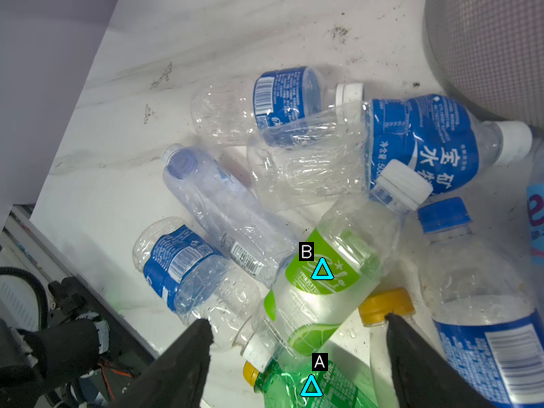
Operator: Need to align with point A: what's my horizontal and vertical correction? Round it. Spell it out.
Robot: right: one centimetre, then down: twelve centimetres
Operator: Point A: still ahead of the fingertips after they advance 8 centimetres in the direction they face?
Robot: no
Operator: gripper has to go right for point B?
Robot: yes
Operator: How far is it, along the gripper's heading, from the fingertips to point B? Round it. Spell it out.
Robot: six centimetres
